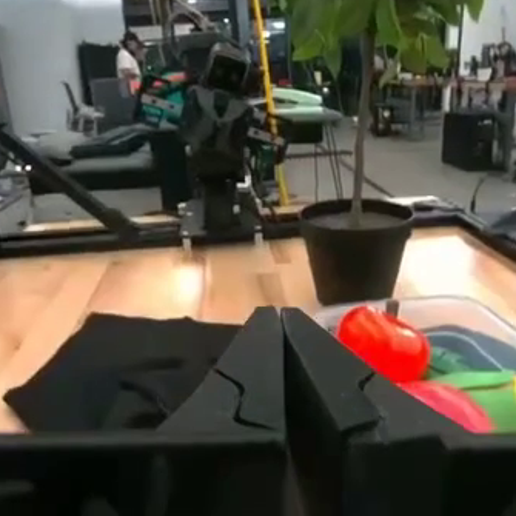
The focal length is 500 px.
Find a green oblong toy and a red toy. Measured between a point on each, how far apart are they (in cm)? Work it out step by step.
Green oblong toy: pixel (499, 390), depth ≈ 26.3 cm
Red toy: pixel (376, 336), depth ≈ 28.3 cm
Offset in the image plane ≈ 6.6 cm
Depth offset = 28.3 − 26.3 = 2.0 cm
Total distance = √(offset in the image plane² + depth offset²) = √(6.6² + 2.0²) = 6.9 cm
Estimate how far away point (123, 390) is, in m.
0.40
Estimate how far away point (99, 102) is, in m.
4.48
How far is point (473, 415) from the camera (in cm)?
24.0
